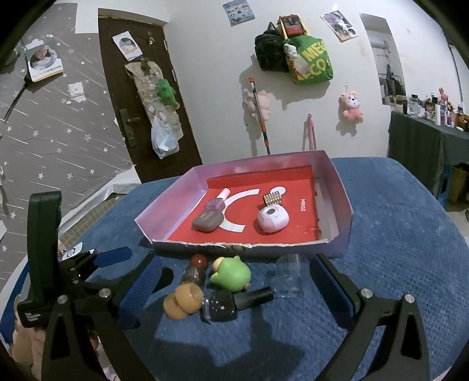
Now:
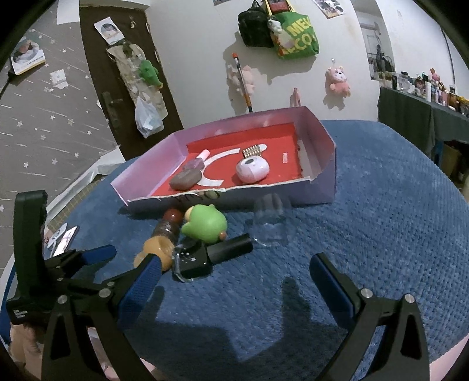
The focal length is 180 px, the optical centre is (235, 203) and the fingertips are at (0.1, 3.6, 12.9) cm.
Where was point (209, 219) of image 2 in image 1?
[236, 273]
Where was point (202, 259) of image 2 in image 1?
[231, 309]
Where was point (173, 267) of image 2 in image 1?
[203, 311]
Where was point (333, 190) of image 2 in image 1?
[346, 246]
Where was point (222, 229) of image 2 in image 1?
[247, 280]
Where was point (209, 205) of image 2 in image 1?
[235, 256]
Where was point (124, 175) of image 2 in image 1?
[147, 211]
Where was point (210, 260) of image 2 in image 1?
[237, 308]
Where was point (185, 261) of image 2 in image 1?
[215, 309]
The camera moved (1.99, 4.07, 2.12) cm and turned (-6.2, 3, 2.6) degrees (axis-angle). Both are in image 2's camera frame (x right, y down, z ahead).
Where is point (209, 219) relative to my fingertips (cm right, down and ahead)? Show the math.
Match in image 1: (236, 273)
Lens distortion: too large to triangulate
Estimated depth ~ 17.5 cm
Right of the camera = (x - centre x) * depth / focal length = (209 - 235) * 17.5 / 180 = -2.5 cm
Down from the camera = (y - centre y) * depth / focal length = (219 - 203) * 17.5 / 180 = 1.6 cm
Offset = (right, down, depth) - fingertips = (-2.5, 1.6, 17.5) - (0.1, 3.6, 12.9) = (-2.6, -2.0, 4.6) cm
Would the fingertips close on that exact spot? no
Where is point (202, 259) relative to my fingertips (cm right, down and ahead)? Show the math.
Match in image 1: (231, 309)
Lens distortion: too large to triangulate
Estimated depth ~ 15.0 cm
Right of the camera ~ -2.9 cm
Down from the camera ~ 4.9 cm
Offset = (right, down, depth) - fingertips = (-2.9, 4.9, 15.0) - (0.1, 3.6, 12.9) = (-3.0, 1.3, 2.1) cm
Would the fingertips close on that exact spot? no
